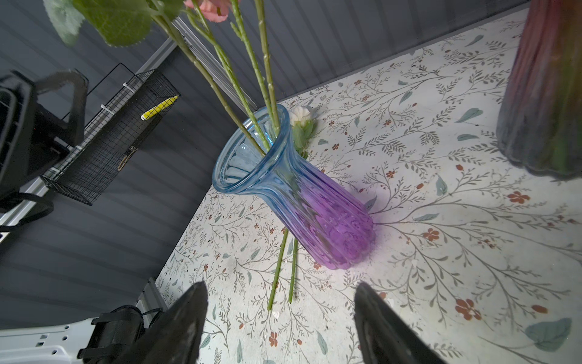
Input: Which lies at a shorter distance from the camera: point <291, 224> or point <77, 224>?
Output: Point <291, 224>
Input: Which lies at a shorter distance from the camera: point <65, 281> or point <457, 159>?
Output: Point <457, 159>
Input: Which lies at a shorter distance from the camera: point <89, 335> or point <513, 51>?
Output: Point <513, 51>
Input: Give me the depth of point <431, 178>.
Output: Approximately 28.9 centimeters
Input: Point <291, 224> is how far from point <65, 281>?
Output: Approximately 73.2 centimeters
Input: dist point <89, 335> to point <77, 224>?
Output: Approximately 34.7 centimeters
